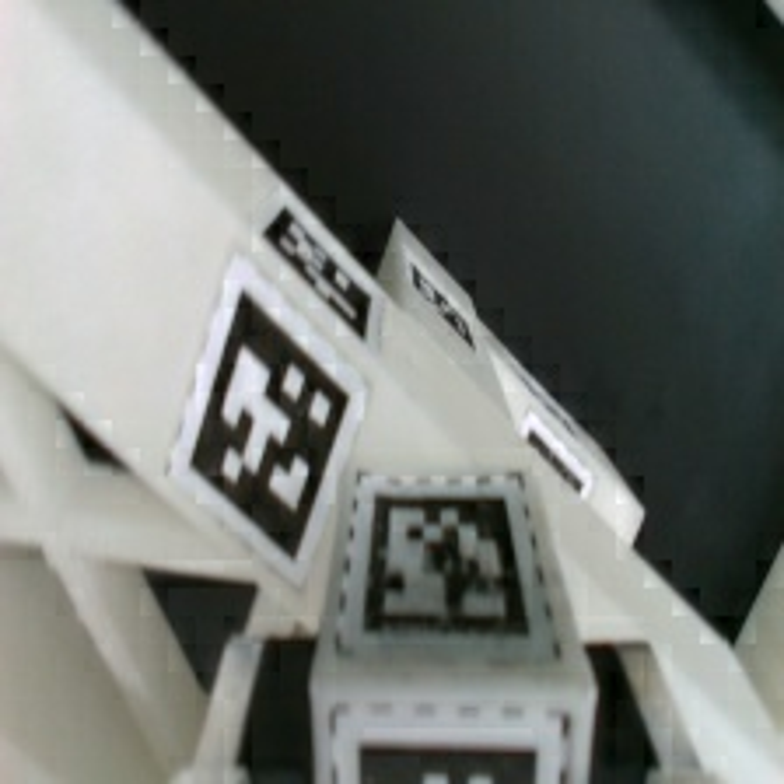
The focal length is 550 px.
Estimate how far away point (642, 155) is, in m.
0.182
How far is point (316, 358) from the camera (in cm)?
9.4
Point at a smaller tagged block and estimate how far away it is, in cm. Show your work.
Pixel: (449, 649)
Edges: (323, 630), (572, 630)
Size in pixels = 572 - 323 = 249 px
Real size ≈ 2.9 cm
Depth = focal length · real size / size in pixels = 550 · 2.9 / 249 = 6.4 cm
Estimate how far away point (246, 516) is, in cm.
9.9
